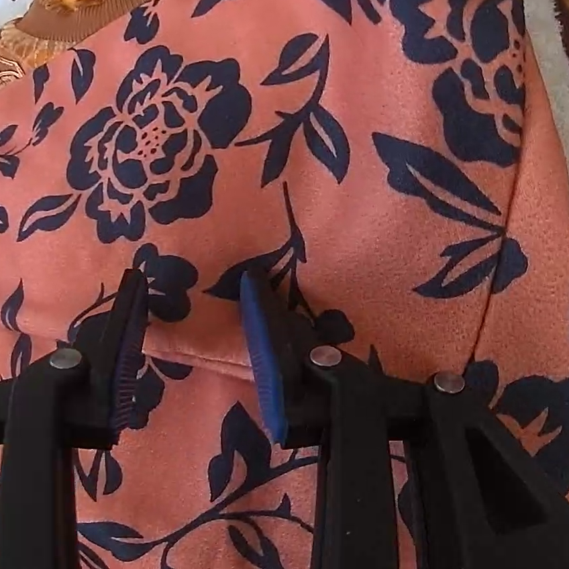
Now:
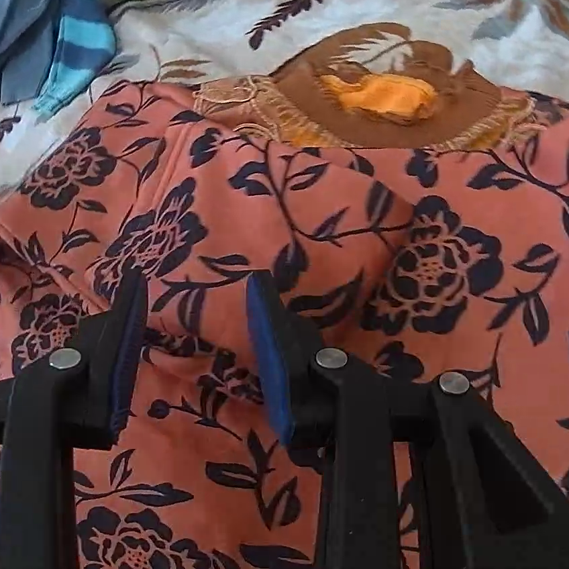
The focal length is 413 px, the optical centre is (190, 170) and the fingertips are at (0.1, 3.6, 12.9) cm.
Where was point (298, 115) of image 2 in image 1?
[30, 41]
